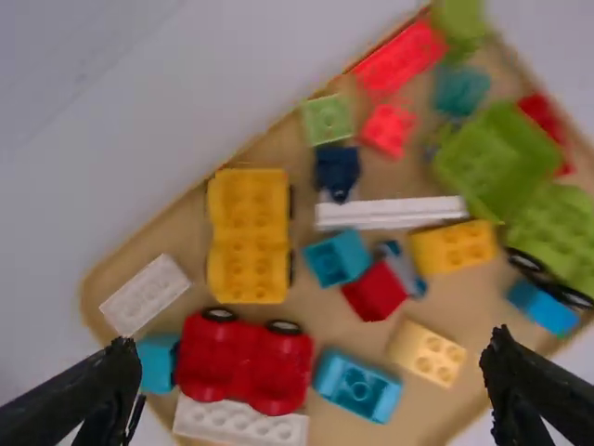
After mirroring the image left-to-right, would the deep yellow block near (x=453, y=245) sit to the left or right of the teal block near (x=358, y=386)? left
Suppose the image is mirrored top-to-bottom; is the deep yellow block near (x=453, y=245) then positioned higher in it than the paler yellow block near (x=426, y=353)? no
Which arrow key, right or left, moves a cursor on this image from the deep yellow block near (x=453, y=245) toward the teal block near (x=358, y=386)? left
